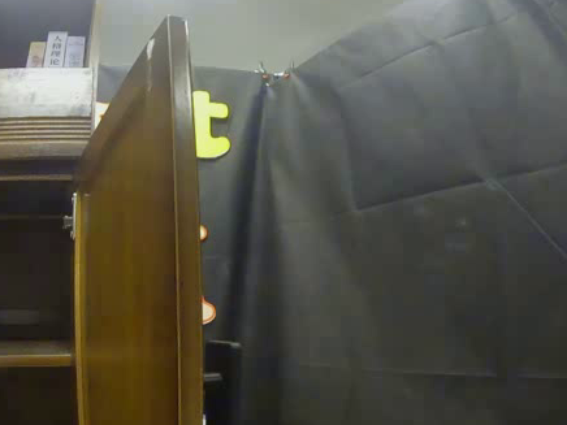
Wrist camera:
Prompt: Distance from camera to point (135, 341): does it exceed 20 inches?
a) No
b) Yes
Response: a)

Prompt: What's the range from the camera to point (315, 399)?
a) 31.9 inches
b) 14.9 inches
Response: a)

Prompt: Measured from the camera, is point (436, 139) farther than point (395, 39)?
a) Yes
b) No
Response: b)

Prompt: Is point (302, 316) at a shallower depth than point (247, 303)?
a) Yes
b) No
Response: a)

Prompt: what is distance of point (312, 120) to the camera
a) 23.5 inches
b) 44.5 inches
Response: b)

